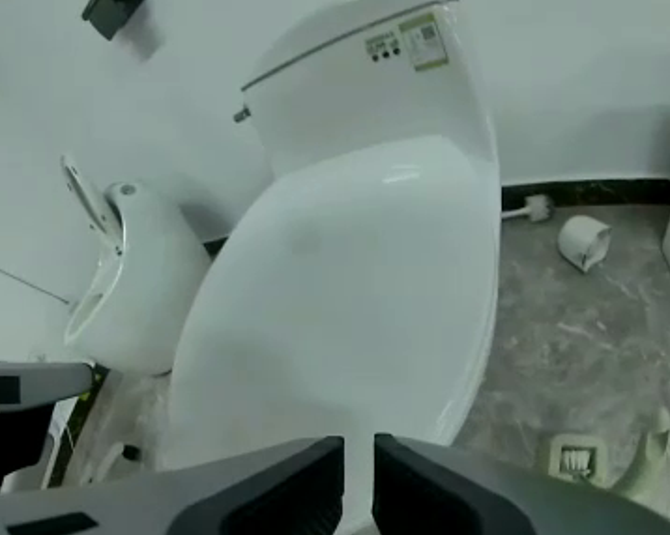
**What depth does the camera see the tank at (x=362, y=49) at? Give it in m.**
Depth: 0.363 m.

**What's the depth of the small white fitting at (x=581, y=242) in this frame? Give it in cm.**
I'd say 52.0 cm.

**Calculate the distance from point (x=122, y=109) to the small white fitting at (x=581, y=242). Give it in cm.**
Close to 152.8 cm.

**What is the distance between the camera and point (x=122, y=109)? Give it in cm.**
About 90.2 cm from the camera.

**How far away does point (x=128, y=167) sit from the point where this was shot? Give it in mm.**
About 1153 mm from the camera.

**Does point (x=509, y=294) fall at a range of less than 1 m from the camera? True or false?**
True.

